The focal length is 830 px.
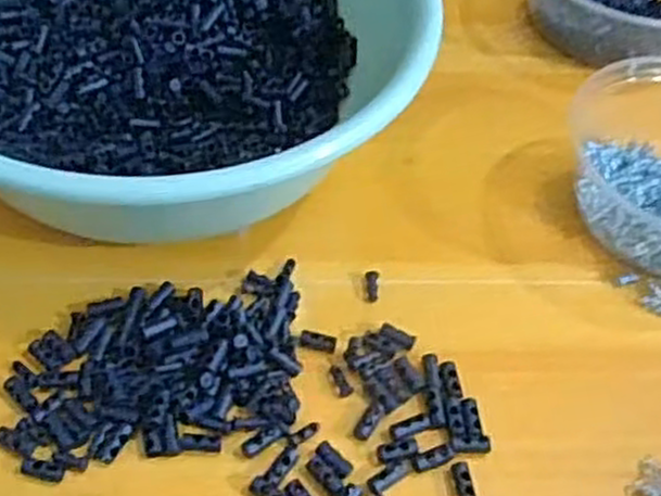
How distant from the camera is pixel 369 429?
1.277 feet

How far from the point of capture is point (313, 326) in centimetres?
41.7

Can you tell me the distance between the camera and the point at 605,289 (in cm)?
45.8

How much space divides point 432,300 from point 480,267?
0.036m

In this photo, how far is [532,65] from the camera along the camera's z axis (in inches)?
22.81

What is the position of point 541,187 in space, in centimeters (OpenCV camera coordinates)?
(12.3, -3.6, 50.1)

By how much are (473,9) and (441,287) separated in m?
0.261

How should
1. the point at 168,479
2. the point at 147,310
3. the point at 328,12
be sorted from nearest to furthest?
1. the point at 168,479
2. the point at 147,310
3. the point at 328,12

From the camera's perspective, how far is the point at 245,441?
379mm

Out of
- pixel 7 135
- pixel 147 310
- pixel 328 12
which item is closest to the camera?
pixel 147 310

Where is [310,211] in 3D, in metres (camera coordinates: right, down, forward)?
(-0.012, -0.021, 0.475)

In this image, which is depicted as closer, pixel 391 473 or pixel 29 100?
pixel 391 473

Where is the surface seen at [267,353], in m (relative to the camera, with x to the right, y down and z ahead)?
(-0.031, 0.051, 0.402)

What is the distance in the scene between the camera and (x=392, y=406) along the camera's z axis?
0.397 meters

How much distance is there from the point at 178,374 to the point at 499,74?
0.314 meters

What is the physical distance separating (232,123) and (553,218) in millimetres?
192

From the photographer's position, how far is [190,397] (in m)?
0.384

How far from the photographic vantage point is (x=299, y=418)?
15.30 inches

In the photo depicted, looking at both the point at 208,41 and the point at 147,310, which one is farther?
the point at 208,41

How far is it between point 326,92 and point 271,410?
21.0cm

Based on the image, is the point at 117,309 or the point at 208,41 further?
the point at 208,41

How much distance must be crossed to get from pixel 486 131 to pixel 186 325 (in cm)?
23.9

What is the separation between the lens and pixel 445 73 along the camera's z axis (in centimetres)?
56.7
